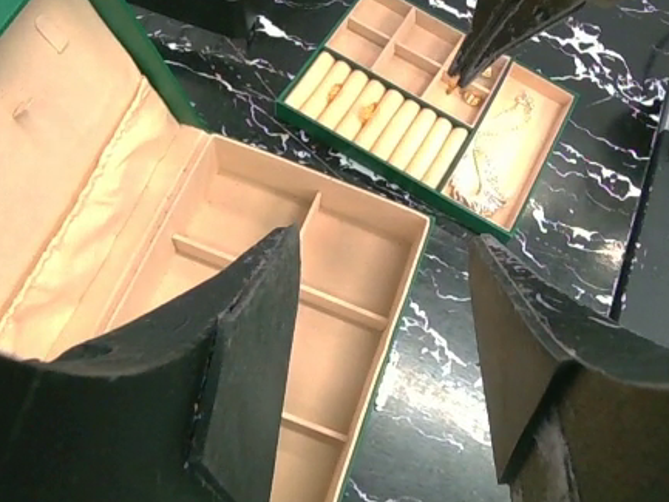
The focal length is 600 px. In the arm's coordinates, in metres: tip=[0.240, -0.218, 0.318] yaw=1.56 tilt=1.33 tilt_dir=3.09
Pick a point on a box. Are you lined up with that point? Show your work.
Box: pixel (465, 150)
Going straight down, the gripper lands at: (323, 387)
Gap right in the picture ≈ 0.104 m
Gap up in the picture ≈ 0.184 m
Picture right, in the arm's axes = (cos(yaw), sin(yaw)) = (cos(1.56), sin(1.56)) = (0.011, 1.000)
Picture up, in the arm's axes = (-sin(yaw), cos(yaw)) = (-1.000, 0.011)
Move = gap right × picture right + gap up × picture up = 0.104 × (0.011, 1.000) + 0.184 × (-1.000, 0.011) = (-0.183, 0.106) m
Target = tip + move = (0.240, -0.218) + (-0.183, 0.106) = (0.057, -0.112) m
Distance to move = √((-0.183)² + 0.106²) = 0.211 m
Lined up (within 0.02 m)? 0.211 ≥ 0.02, so no
